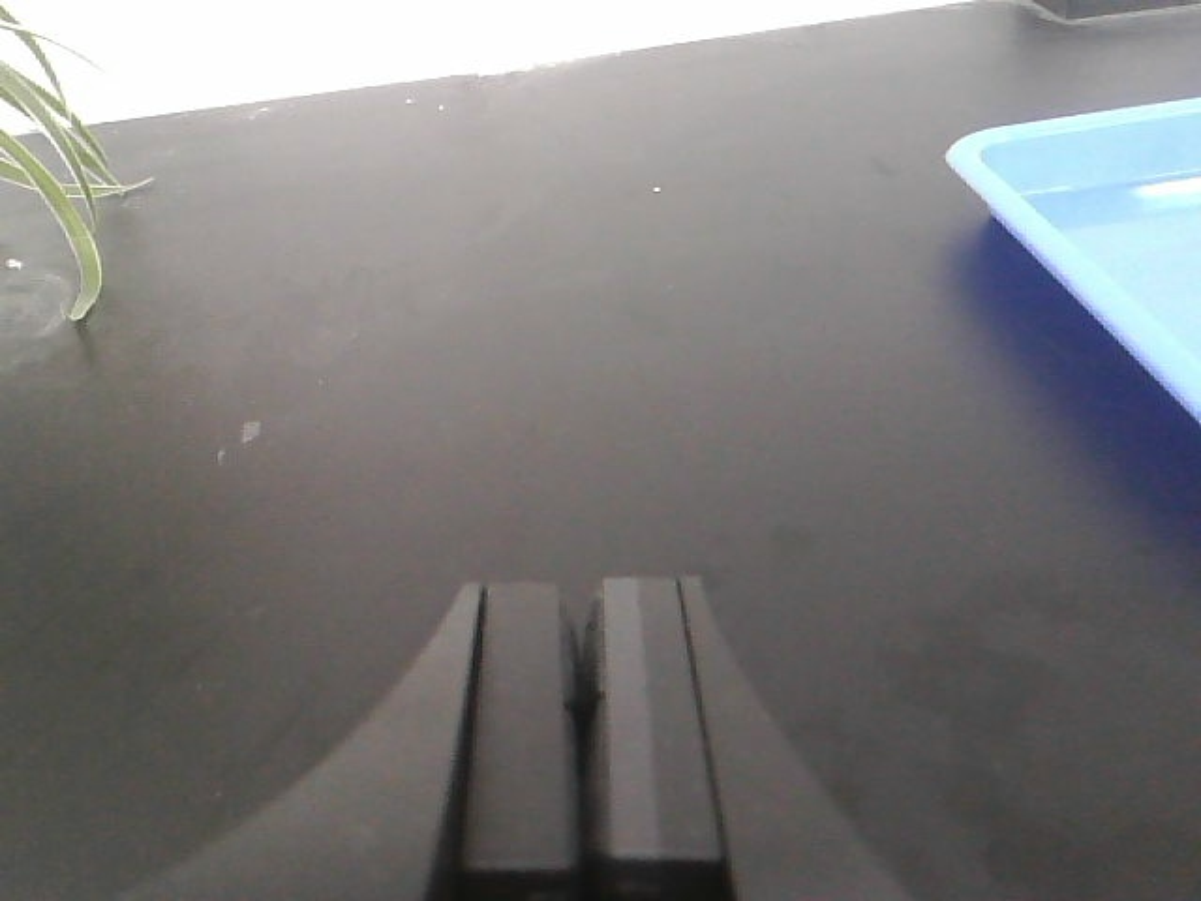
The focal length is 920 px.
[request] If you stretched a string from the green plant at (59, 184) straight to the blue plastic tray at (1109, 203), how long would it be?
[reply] 55.4 cm
